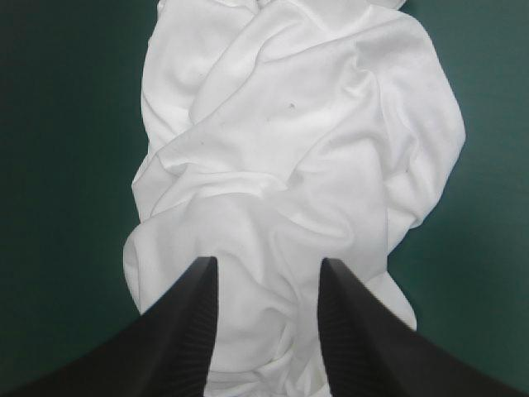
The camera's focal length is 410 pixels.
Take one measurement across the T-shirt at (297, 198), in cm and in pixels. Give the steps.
Real span ~ 21.2 cm
Opposite edges: (135, 198), (439, 198)
Apparent span = 439 - 135 = 304 px
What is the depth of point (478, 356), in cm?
22.3
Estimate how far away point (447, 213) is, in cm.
23.5
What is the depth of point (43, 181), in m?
0.375
